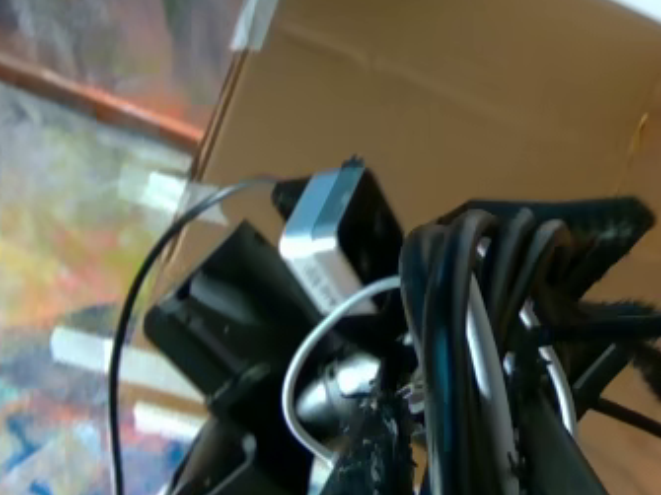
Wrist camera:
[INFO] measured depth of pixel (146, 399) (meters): 1.002
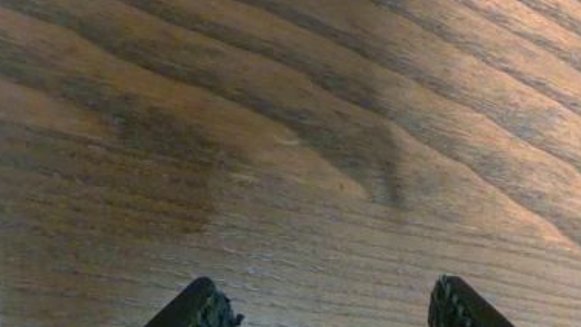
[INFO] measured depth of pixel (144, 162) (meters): 0.109
